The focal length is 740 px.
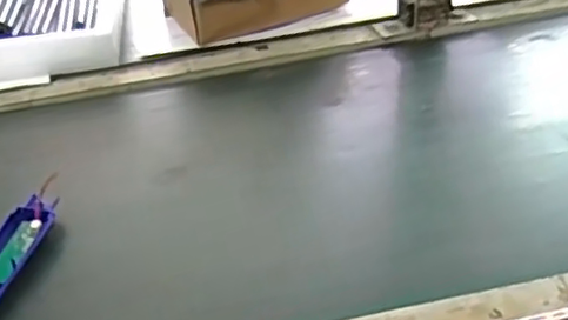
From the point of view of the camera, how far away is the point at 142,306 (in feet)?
2.78

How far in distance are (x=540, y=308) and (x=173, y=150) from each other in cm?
47.3

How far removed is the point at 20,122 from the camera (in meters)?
0.79

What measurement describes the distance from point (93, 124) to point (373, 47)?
340mm

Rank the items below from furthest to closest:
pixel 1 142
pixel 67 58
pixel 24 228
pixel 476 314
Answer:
pixel 67 58
pixel 1 142
pixel 24 228
pixel 476 314

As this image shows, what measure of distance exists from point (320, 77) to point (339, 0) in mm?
103

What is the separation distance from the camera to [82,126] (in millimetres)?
806

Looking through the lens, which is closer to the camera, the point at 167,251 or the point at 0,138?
the point at 0,138

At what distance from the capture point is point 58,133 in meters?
0.79

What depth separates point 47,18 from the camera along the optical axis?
93.7 cm

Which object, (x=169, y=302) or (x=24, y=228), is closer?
(x=24, y=228)

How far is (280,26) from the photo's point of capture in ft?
2.94

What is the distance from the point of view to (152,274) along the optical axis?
856 millimetres

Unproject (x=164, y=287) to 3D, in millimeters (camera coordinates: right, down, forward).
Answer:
(-141, 150, 865)

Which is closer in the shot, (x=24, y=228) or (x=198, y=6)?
(x=24, y=228)

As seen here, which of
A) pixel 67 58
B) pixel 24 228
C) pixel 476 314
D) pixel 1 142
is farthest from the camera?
pixel 67 58

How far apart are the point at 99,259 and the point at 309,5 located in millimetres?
393

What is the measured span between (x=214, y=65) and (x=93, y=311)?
1.023ft

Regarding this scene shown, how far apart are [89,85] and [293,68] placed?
0.792 feet

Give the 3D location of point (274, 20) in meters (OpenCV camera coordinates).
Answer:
(-0.012, -0.168, 0.889)

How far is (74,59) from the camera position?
2.789 ft

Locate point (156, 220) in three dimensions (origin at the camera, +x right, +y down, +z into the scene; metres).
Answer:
(-0.149, 0.071, 0.862)

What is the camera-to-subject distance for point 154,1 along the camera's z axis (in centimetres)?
107.3
